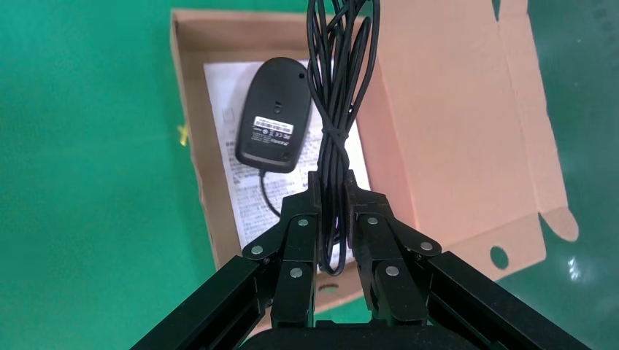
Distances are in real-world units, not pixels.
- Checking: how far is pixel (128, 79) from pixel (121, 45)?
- approx. 2.9 centimetres
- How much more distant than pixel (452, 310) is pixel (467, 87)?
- approx. 23.9 centimetres
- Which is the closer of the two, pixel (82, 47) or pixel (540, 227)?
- pixel (82, 47)
